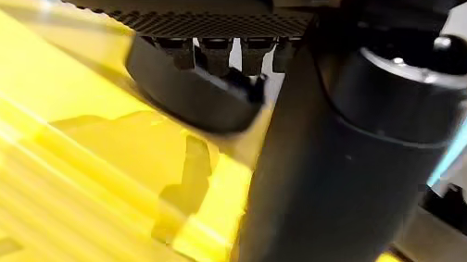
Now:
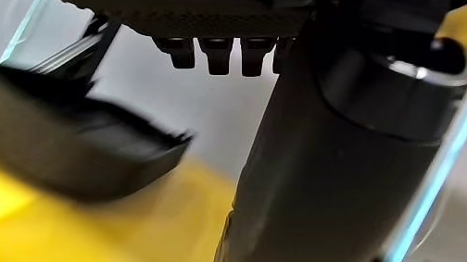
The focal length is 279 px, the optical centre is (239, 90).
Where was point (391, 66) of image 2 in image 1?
moved
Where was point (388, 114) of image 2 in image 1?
on the gripper
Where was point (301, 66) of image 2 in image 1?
on the gripper
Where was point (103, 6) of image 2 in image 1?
on the gripper
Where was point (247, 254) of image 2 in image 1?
on the gripper
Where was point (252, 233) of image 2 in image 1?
on the gripper
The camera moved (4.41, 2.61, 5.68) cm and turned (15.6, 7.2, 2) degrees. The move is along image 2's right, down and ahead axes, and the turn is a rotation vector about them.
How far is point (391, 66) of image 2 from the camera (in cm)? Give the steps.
Match in image 1: it moved, so can't triangulate
Estimated depth: about 4.5 cm
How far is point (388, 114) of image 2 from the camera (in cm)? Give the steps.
Match in image 1: it moves with the camera, so can't triangulate
Estimated depth: about 4.8 cm
